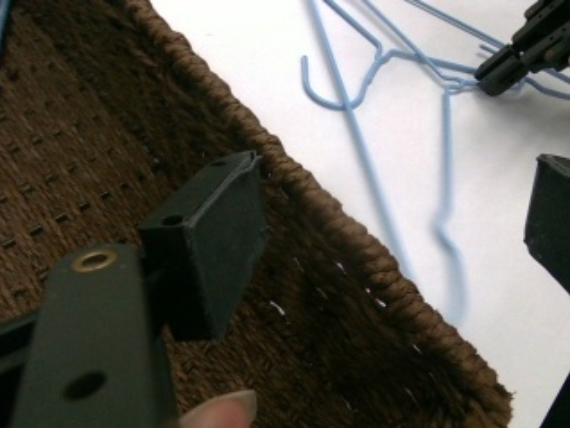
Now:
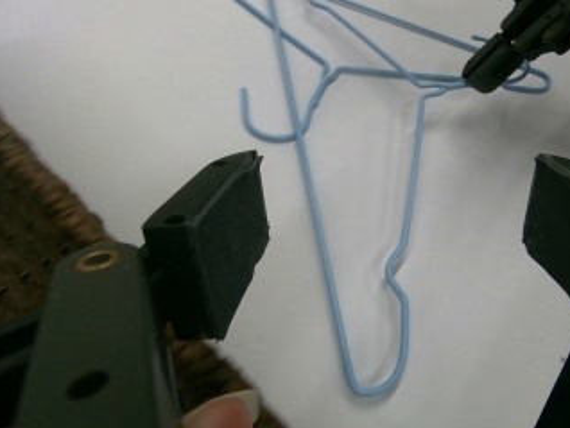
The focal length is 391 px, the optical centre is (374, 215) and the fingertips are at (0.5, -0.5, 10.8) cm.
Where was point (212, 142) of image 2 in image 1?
[277, 101]
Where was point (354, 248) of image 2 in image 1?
[408, 209]
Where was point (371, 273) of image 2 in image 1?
[423, 231]
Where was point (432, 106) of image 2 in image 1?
[462, 98]
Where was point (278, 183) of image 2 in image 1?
[336, 146]
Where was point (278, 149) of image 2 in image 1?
[333, 116]
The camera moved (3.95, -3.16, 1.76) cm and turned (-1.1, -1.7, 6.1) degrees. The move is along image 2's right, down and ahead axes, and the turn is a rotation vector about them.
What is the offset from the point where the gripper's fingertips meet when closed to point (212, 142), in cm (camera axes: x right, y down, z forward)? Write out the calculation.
Same point in image 1: (277, 101)
Lens distortion: small
With the camera's turn undone = (277, 101) rotated by (1.1, 1.7, -6.1) degrees = (277, 104)
Shift in x = 277 - 212 = 65 px
Pixels from centre = 277 - 374 = -97 px
Depth = (focal length × move right - pixels from centre × move ahead) / shift = (391 × 3.95 - (-97) × 1.76) / 65 = (1544.45 - (-170.72)) / 65 = 1715.17 / 65 = 26.4 cm
Right of the camera = (x - centre x) × depth / focal length = (212 - 374) × 26.4 / 391 = -10.9 cm
Down from the camera = (y - centre y) × depth / focal length = (142 - 215) × 26.4 / 391 = -4.9 cm
Offset = (right, down, depth) - fingertips = (-10.9, -4.9, 26.4) - (0.5, -0.5, 10.8) = (-11.4, -4.4, 15.6) cm
If I closed now, would that point be between the fingertips? no
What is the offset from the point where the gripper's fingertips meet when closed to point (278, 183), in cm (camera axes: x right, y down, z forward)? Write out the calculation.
Same point in image 1: (336, 146)
Lens distortion: small
With the camera's turn undone = (336, 146) rotated by (1.1, 1.7, -6.1) degrees = (340, 142)
Shift in x = 340 - 278 = 62 px
Pixels from centre = 340 - 374 = -34 px
Depth = (focal length × move right - pixels from centre × move ahead) / shift = (391 × 3.95 - (-34) × 1.76) / 62 = (1544.45 - (-59.84)) / 62 = 1604.29 / 62 = 25.9 cm
Right of the camera = (x - centre x) × depth / focal length = (278 - 374) × 25.9 / 391 = -6.4 cm
Down from the camera = (y - centre y) × depth / focal length = (183 - 215) × 25.9 / 391 = -2.1 cm
Offset = (right, down, depth) - fingertips = (-6.4, -2.1, 25.9) - (0.5, -0.5, 10.8) = (-6.9, -1.6, 15.1) cm
If I closed now, would that point be between the fingertips? no
